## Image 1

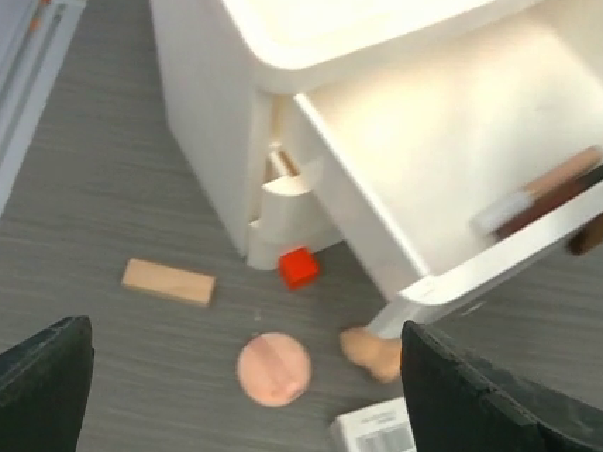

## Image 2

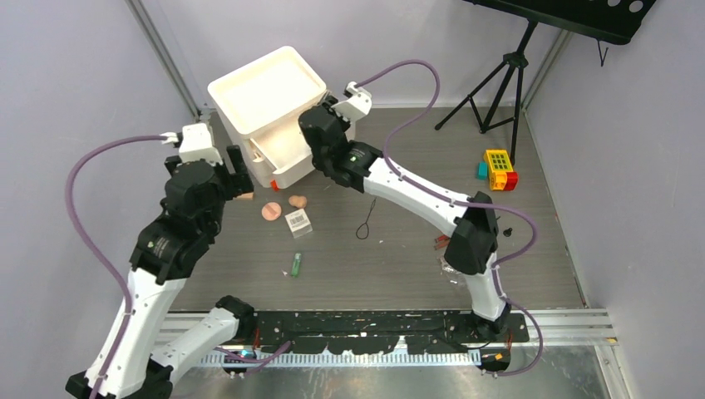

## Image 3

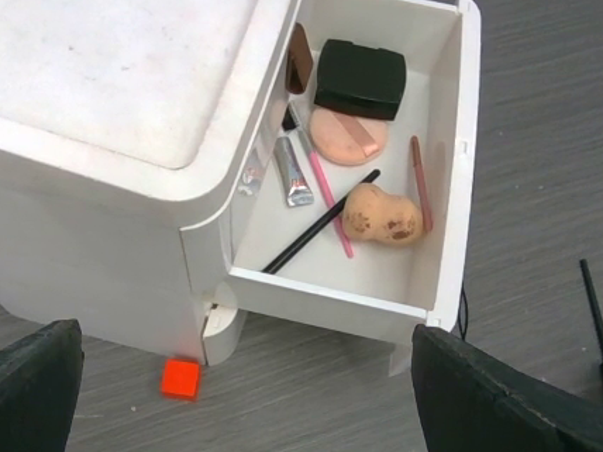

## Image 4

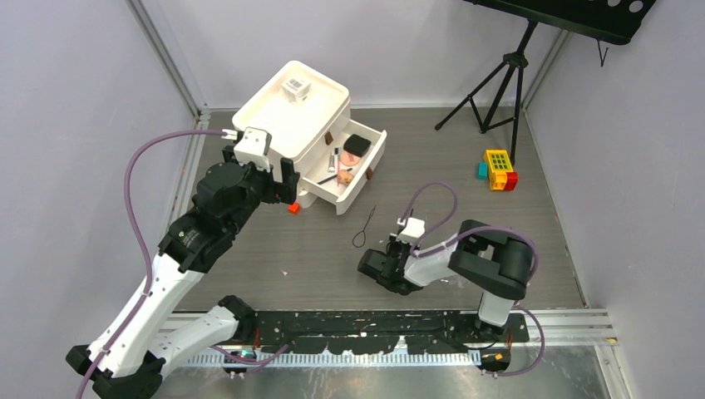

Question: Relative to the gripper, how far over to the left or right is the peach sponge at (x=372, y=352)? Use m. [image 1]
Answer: right: 0.09 m

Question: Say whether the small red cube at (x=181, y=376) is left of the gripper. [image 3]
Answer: yes

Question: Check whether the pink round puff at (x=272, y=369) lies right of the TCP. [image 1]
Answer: yes

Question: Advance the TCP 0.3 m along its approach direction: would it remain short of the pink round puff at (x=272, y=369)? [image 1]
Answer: no

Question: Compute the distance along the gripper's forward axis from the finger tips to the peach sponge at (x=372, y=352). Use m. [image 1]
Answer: ~0.17 m

